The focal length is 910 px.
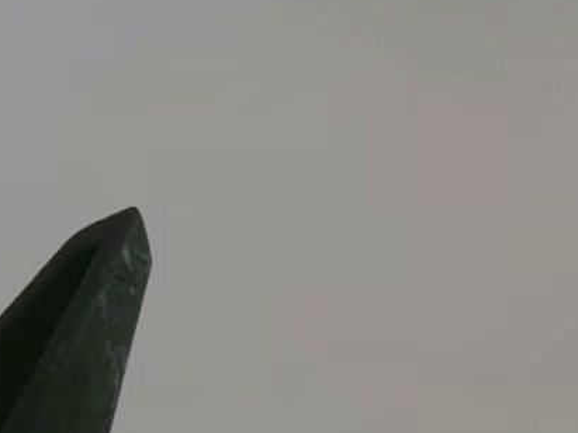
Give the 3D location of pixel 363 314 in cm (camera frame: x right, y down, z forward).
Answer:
(2.1, 2.7, 24.9)

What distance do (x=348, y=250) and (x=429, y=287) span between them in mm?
30

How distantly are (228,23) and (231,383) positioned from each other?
19.8cm

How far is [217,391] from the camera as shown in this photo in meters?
0.238

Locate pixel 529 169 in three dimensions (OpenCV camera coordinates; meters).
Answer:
(0.077, -0.015, 0.283)

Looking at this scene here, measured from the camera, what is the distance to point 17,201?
0.321m

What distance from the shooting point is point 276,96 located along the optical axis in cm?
34.2

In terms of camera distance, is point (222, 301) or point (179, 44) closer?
point (222, 301)

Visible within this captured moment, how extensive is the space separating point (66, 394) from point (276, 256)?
0.589 feet

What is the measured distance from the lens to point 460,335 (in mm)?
236

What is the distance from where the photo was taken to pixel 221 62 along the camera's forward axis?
0.369 metres

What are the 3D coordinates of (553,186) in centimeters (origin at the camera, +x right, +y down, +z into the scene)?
(8.2, -0.9, 27.4)

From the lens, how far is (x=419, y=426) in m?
0.216

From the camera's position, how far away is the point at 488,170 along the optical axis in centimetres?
28.6

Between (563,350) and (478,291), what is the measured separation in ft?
0.102

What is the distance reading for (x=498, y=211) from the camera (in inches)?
10.65

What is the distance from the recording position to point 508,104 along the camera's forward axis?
1.025 feet

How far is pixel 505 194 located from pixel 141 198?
0.392 feet

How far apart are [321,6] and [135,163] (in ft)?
0.386
